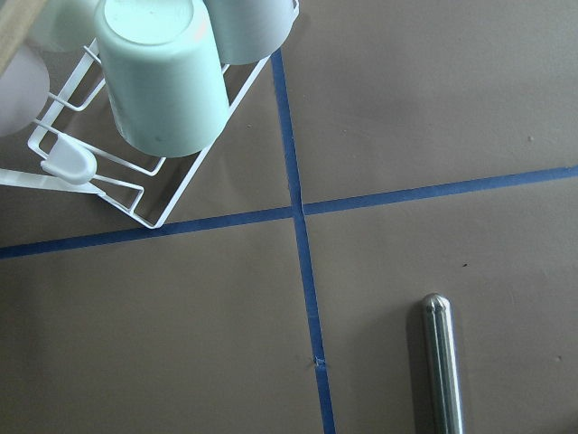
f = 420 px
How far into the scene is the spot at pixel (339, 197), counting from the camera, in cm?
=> The spot at pixel (339, 197) sits about 36.0 cm away.
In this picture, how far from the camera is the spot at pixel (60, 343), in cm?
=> About 36.5 cm from the camera.
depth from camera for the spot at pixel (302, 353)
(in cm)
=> About 36.3 cm.
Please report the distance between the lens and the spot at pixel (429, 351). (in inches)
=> Roughly 13.8 in from the viewpoint.
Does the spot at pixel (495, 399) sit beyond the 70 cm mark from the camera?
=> No.
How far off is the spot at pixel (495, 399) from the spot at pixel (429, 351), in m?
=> It comes to 0.076 m.
